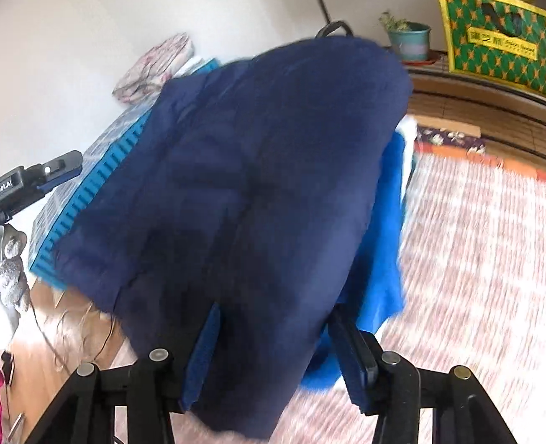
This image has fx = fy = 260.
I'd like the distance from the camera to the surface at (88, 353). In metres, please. 0.728
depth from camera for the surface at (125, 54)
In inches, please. 66.5
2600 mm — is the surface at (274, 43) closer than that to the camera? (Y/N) Y.
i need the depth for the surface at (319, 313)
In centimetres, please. 10.4
